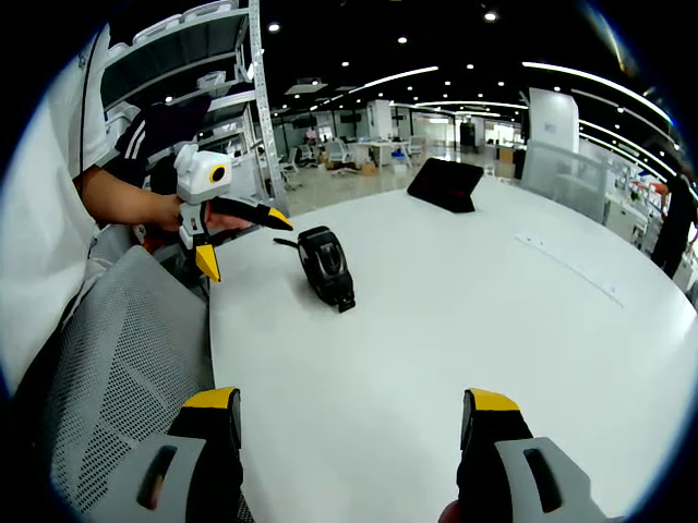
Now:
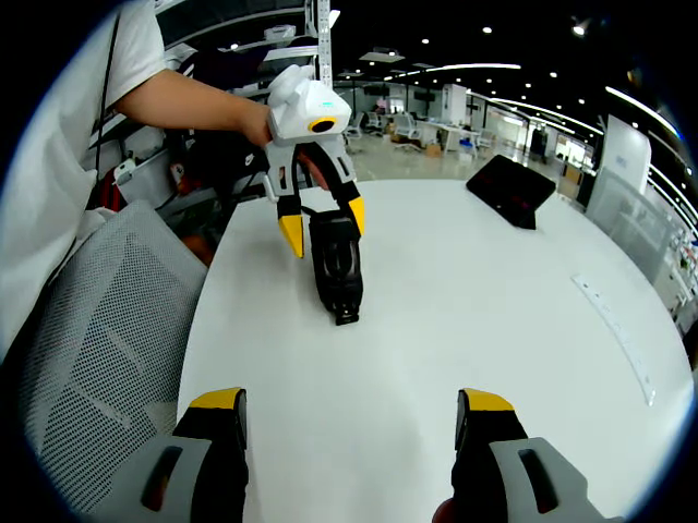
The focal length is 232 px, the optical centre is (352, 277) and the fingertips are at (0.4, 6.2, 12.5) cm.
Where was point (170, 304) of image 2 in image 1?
[182, 339]
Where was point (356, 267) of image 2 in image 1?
[344, 264]
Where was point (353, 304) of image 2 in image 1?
[349, 293]
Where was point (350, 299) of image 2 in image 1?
[345, 290]
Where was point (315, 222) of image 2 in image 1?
[303, 239]
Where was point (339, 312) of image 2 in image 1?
[339, 301]
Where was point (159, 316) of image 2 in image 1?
[175, 352]
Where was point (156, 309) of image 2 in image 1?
[170, 346]
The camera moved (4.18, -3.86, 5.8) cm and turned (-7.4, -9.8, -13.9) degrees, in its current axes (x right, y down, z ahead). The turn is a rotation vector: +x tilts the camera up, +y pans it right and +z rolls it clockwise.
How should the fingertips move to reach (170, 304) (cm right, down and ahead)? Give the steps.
Same point in image 1: (182, 339)
Lens distortion: too large to triangulate
Depth by eye ≈ 22.7 cm
Right of the camera ≈ -23.1 cm
Down from the camera ≈ 3.4 cm
From the fingertips = (right, down, depth) − fingertips = (-23.1, 3.4, 22.7) − (0.4, 6.2, 12.5) = (-23.5, -2.8, 10.2) cm
Between the fingers? no
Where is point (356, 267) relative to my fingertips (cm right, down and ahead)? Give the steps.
Same point in image 1: (344, 264)
Lens distortion: small
With the camera's turn undone = (344, 264) rotated by (7.4, 9.8, 13.9) degrees = (391, 237)
Parallax in x = 391 − 356 = 35 px
Pixels from centre = 391 − 352 = 39 px
Depth = (focal length × move right − pixels from centre × move ahead) ÷ parallax = (232 × 4.18 − 39 × 5.8) ÷ 35 = (969.76 − 226.2) ÷ 35 = 743.56 ÷ 35 = 21.2 cm
Right of the camera = (x − centre x) × depth ÷ focal length = (356 − 352) × 21.2 ÷ 232 = 0.4 cm
Down from the camera = (y − centre y) × depth ÷ focal length = (267 − 277) × 21.2 ÷ 232 = -0.9 cm
From the fingertips = (right, down, depth) − fingertips = (0.4, -0.9, 21.2) − (0.4, 6.2, 12.5) = (0.0, -7.1, 8.7) cm
Between the fingers? no
